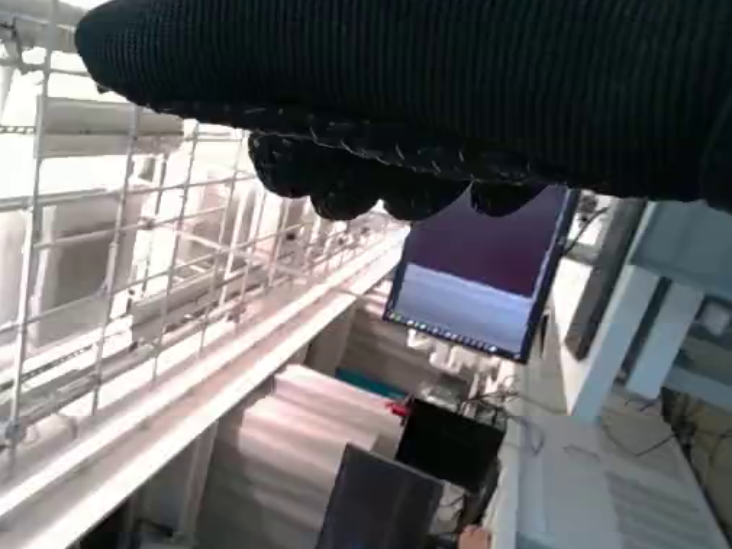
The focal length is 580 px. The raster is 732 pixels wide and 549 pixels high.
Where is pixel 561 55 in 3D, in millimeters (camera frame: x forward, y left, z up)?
(58, -19, 21)

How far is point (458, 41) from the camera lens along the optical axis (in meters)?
0.060

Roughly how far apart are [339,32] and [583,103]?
27 mm

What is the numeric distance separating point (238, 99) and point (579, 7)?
0.132 feet

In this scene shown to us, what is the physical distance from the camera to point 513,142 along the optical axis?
63 mm

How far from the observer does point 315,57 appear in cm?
6.6

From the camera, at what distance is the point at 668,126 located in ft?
0.181

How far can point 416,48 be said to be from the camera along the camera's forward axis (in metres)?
0.062

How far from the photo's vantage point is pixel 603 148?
0.058 metres

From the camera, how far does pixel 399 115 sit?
66mm

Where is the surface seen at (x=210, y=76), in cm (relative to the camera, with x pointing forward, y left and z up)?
(7.3, 2.0, 2.5)

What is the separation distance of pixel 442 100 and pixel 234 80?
0.027 meters

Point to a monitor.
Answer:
(479, 278)

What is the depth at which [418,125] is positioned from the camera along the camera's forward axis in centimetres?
6.6
